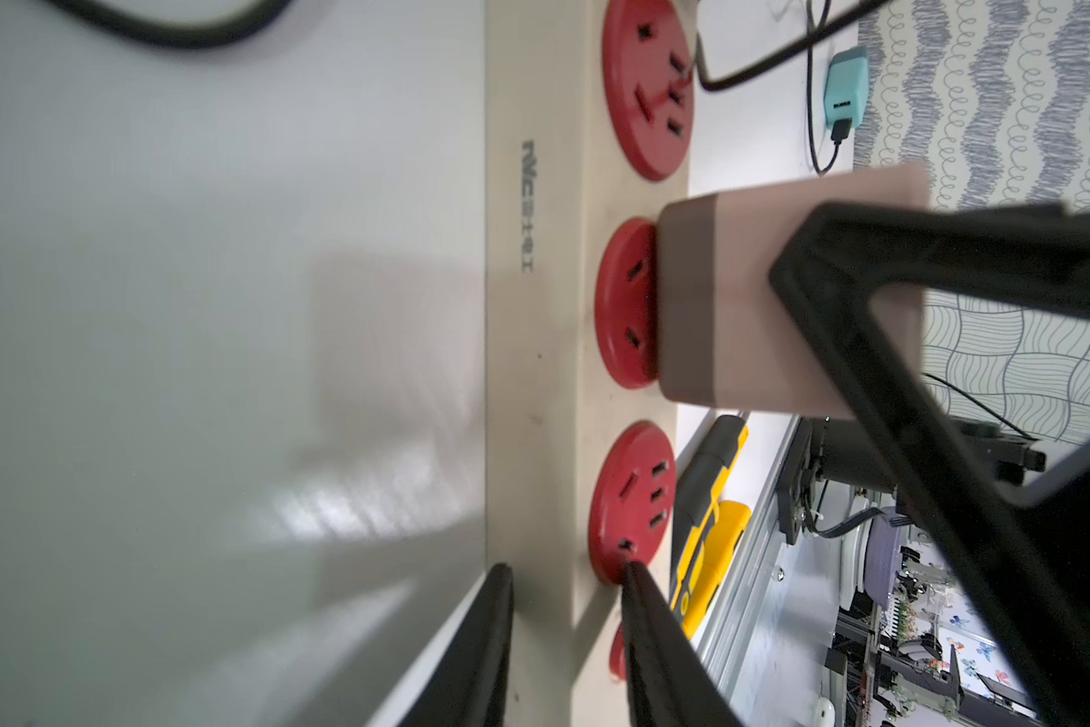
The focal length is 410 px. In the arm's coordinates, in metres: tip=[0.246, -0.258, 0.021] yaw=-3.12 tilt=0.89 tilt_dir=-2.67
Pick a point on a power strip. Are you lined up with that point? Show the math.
Power strip: pixel (565, 188)
Spot straight below the gripper: (569, 584)
Error right in the image: about -0.008 m
Error up in the image: about 0.081 m
Image right, in the arm's axes = (cos(yaw), sin(yaw)) = (cos(-3.12), sin(-3.12)) = (-1.000, -0.022)
Image up, in the arm's axes = (-sin(yaw), cos(yaw)) = (0.022, -1.000)
Move = error right * image right + error up * image up = -0.008 * (-1.000, -0.022) + 0.081 * (0.022, -1.000) = (0.010, -0.081) m
Goal = tip + move = (0.246, -0.258) + (0.010, -0.081) = (0.256, -0.339) m
Distance to move = sqrt(0.010^2 + (-0.081)^2) = 0.082 m
Lined up (within 0.02 m)? 0.082 >= 0.02, so no
